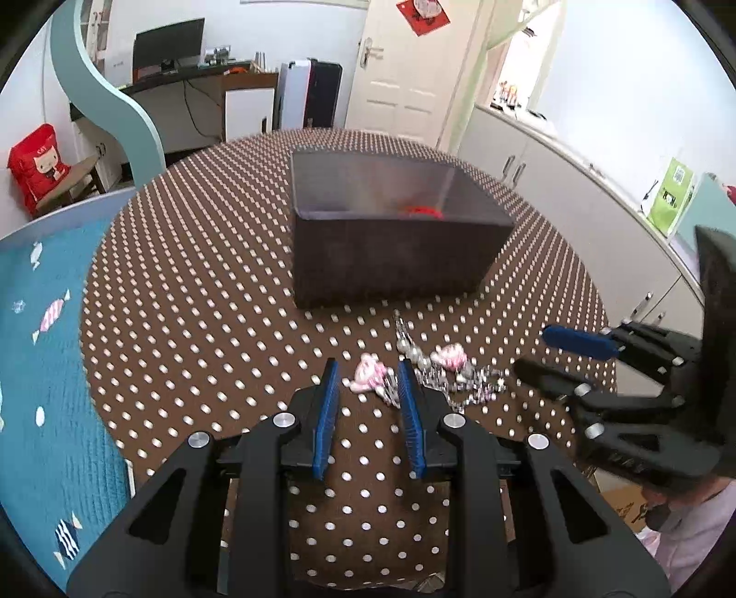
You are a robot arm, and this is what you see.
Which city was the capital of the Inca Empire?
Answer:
Cusco was the capital of the Inca Empire.
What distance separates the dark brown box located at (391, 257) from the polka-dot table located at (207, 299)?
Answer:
Estimated: 4.8 inches.
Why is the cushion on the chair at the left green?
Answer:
The cushion on the chair is actually red, not green.
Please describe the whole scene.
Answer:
A gripper with blue-lined fingers reaches over a table covered in a brown cloth with white dots, where a tangle of silvery jewelry with pink pieces lies in front of a dark open box. Another gripper comes in from the right, with a hand near it. Behind the table are a white door, a desk with a monitor, and pale cabinets.
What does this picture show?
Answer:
It shows grippers near some silvery and pink jewelry beside an open box on a dotted tablecloth in a room.
